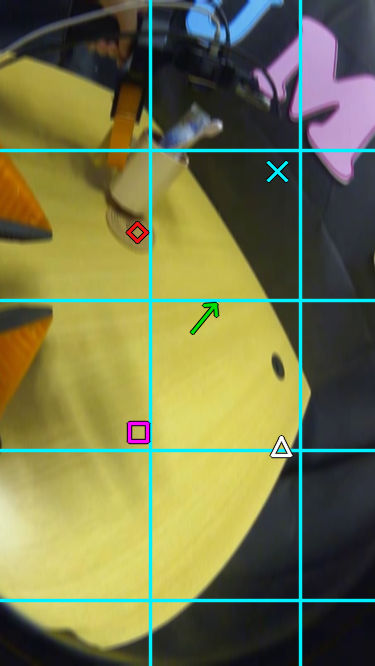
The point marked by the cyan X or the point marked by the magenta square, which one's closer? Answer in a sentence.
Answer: When the point marked by the magenta square and the point marked by the cyan X are compared by distance to the camera, the closer is the point marked by the magenta square.
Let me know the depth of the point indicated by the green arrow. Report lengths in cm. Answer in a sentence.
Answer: The point indicated by the green arrow appears at a camera distance of 43.3 cm.
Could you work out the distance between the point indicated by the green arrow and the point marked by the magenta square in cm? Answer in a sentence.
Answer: The distance of the point indicated by the green arrow from the point marked by the magenta square is about 26.6 cm.
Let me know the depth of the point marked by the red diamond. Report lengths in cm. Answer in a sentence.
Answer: The distance between the lens and the point marked by the red diamond is 35.4 cm.
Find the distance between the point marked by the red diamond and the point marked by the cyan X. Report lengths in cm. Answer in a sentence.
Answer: Measured point to point, the point marked by the red diamond and the point marked by the cyan X are 40.6 cm apart.
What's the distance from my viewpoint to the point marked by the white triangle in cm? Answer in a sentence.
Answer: The estimated depth of the point marked by the white triangle from the camera is 39.3 cm.
